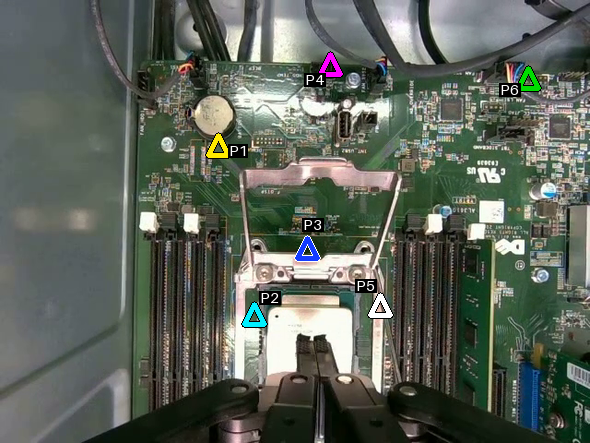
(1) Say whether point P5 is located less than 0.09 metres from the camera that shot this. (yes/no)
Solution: no
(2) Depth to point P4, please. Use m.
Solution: 0.187 metres
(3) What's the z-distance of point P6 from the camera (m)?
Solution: 0.194 metres
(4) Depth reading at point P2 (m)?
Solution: 0.189 metres
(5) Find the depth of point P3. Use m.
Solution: 0.191 metres
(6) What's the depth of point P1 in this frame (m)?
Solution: 0.191 metres
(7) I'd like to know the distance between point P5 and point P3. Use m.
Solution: 0.047 metres
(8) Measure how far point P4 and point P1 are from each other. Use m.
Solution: 0.071 metres
